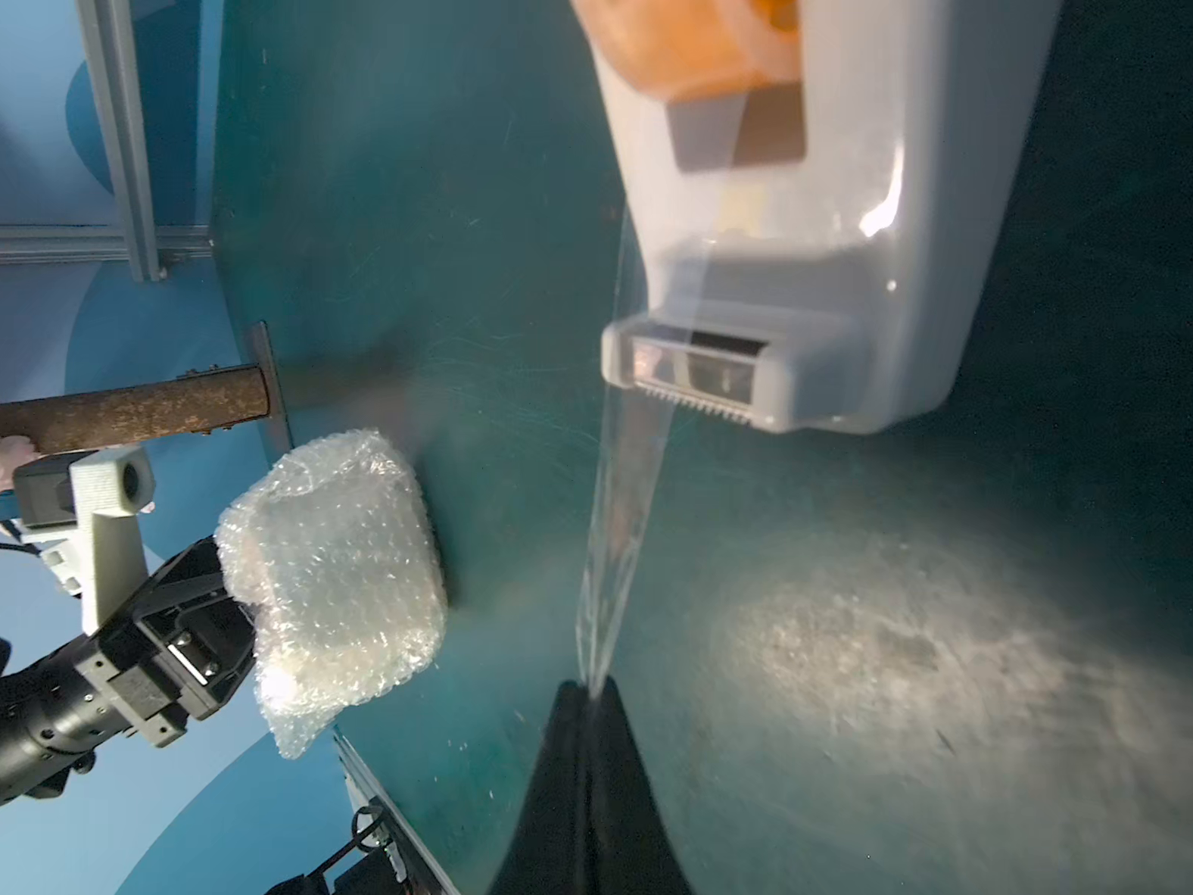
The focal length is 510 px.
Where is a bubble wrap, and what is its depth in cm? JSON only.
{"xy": [328, 559], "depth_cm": 24.9}
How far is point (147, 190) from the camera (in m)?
0.575
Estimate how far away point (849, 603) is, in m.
0.112
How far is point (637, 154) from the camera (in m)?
0.088
